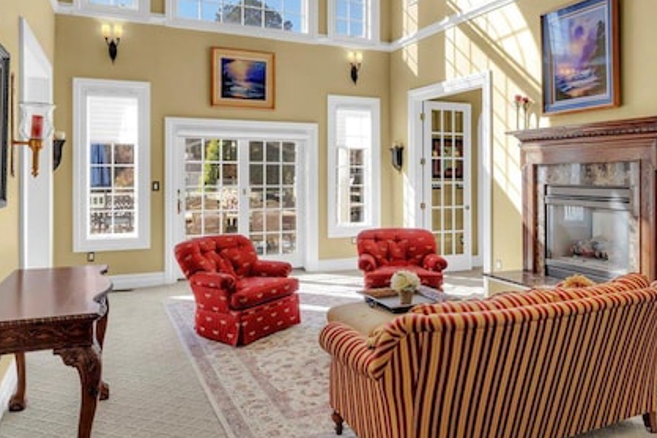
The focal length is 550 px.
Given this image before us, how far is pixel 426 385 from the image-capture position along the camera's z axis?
2.31m

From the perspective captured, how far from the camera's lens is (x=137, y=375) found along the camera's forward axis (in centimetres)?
419

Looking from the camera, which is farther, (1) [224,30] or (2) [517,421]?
(1) [224,30]

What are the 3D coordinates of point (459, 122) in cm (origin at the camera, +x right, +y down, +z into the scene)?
(199, -148, 807)

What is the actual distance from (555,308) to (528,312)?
0.52 ft

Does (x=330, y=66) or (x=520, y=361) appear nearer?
(x=520, y=361)

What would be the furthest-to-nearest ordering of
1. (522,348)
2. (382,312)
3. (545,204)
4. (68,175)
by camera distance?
1. (68,175)
2. (545,204)
3. (382,312)
4. (522,348)

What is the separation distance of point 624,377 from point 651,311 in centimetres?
40

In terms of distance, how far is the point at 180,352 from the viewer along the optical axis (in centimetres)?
471

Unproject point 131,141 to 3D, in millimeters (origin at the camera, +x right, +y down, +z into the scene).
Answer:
(-2521, -1022, 7166)

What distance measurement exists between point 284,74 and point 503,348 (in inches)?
242

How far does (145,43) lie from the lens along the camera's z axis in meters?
7.08

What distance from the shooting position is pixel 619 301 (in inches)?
101

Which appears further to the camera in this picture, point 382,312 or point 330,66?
point 330,66

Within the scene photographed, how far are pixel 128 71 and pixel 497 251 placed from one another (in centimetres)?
509

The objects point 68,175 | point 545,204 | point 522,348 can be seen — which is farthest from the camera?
point 68,175

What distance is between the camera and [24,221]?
4398 millimetres

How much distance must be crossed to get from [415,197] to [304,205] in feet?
5.32

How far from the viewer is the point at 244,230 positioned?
7795 mm

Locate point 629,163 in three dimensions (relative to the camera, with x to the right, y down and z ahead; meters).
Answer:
(2.53, -0.47, 4.39)

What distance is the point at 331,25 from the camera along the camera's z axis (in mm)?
7916

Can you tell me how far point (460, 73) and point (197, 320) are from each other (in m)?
4.22

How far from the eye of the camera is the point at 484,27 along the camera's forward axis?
613 centimetres
